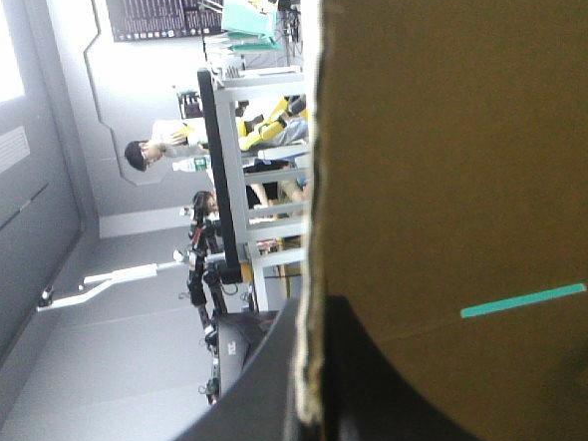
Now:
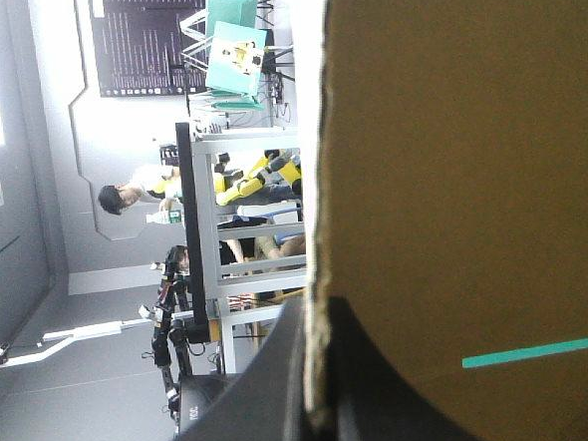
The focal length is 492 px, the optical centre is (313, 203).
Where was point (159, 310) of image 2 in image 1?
[193, 254]
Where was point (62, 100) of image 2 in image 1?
[76, 46]
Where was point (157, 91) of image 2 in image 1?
[171, 33]
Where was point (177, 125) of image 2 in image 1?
[199, 74]
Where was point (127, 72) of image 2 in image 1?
[139, 15]
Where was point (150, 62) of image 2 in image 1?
[162, 3]
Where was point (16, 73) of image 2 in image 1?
[29, 20]
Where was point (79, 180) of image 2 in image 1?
[100, 126]
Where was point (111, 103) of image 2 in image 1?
[125, 48]
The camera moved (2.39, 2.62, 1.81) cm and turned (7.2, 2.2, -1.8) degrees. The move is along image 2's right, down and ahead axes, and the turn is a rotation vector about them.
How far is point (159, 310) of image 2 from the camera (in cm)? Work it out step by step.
Same point in image 1: (193, 254)
Lens distortion: small
Corrected for the turn = (193, 254) rotated by (-7.2, -2.2, 1.8) degrees = (167, 314)
Shift in x = 167 - 159 = 8 px, too small to triangulate
Estimated depth ≈ 203.0 cm
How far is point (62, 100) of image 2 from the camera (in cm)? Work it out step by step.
Same point in image 1: (76, 46)
Lens distortion: small
Corrected for the turn = (76, 46) rotated by (-7.2, -2.2, 1.8) degrees = (65, 102)
Shift in x = 65 - 62 = 3 px, too small to triangulate
Estimated depth ≈ 540.9 cm
